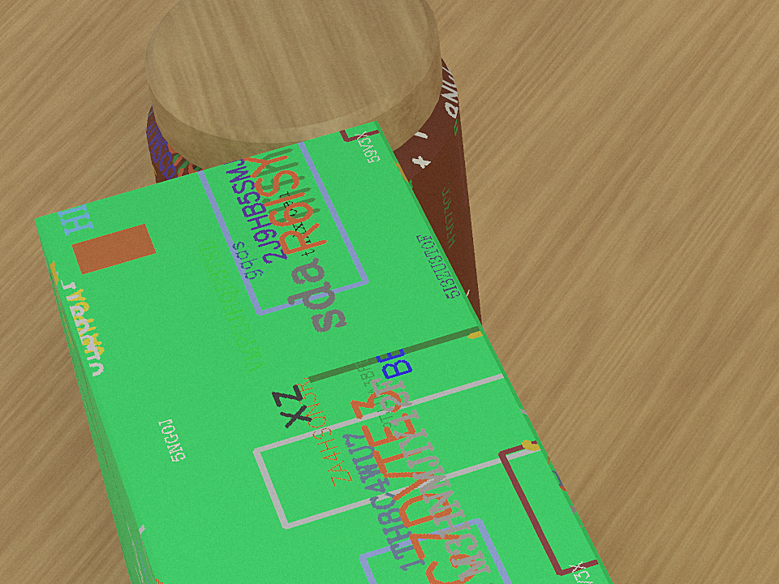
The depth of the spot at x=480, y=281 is 694 mm.
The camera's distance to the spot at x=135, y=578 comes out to 447 mm.
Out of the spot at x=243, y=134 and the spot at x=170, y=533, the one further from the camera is the spot at x=243, y=134.
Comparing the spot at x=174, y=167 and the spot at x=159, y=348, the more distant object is the spot at x=174, y=167.
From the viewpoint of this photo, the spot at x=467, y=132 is 739 mm away.
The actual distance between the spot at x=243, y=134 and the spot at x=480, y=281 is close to 190 mm.
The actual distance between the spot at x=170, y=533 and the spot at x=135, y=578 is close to 86 mm.
